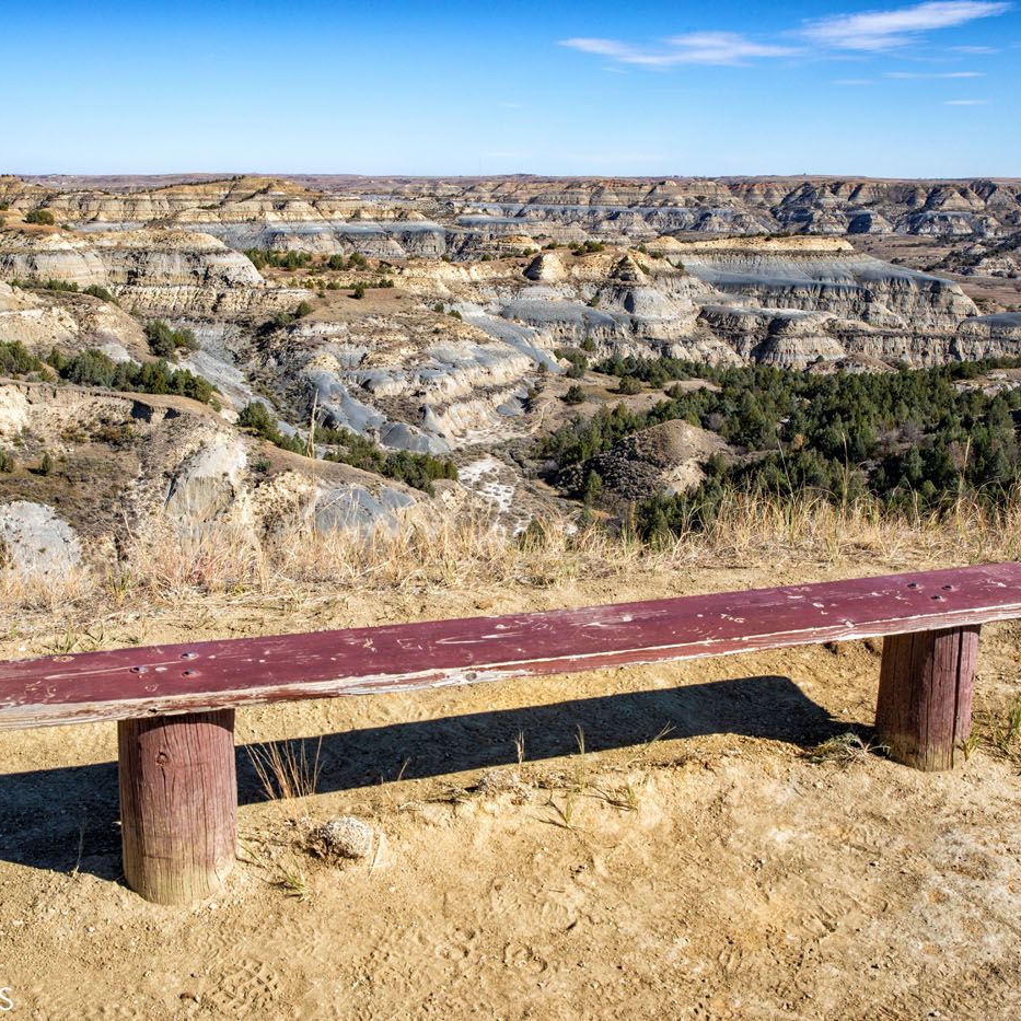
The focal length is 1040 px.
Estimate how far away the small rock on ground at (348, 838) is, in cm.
344.9
